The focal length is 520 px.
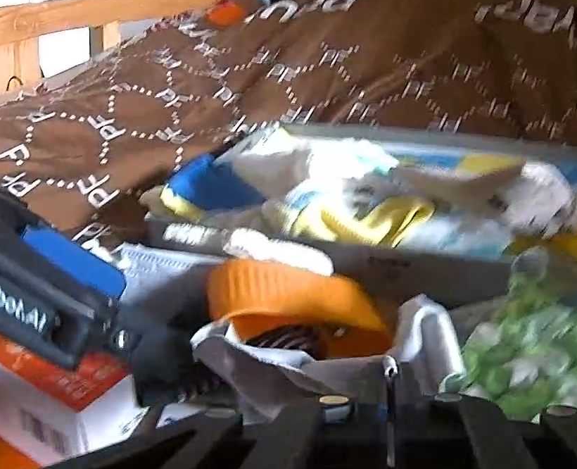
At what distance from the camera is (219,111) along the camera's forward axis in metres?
0.587

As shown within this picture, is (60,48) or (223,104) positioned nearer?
(223,104)

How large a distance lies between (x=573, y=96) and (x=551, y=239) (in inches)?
12.59

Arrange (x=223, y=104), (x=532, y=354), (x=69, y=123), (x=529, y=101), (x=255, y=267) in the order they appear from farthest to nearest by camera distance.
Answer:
(x=223, y=104) > (x=529, y=101) > (x=69, y=123) > (x=255, y=267) > (x=532, y=354)

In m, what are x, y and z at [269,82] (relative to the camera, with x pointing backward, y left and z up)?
(-0.617, 0.026, 0.184)

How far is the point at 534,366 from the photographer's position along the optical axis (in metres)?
0.184

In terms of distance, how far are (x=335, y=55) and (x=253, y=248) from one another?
0.457m

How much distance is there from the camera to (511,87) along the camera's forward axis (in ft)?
1.821

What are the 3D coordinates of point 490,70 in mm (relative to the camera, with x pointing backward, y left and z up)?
(-592, -244, 207)

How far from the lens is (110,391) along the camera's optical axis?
188 mm

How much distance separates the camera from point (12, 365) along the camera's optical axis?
186 mm

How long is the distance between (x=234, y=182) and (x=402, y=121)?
239 millimetres

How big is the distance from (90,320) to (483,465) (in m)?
0.124

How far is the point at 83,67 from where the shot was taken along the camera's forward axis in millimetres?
759

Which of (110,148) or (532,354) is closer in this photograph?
(532,354)

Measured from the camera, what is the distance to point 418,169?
0.319 meters

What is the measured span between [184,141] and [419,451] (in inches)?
18.38

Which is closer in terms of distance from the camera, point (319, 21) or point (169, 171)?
point (169, 171)

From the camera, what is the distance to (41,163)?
15.88 inches

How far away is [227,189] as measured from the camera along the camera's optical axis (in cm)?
41.4

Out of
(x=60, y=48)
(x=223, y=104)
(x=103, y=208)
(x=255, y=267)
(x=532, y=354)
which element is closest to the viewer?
(x=532, y=354)

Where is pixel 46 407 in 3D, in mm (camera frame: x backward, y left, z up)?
(-178, 96, -64)

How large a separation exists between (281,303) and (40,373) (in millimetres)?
111
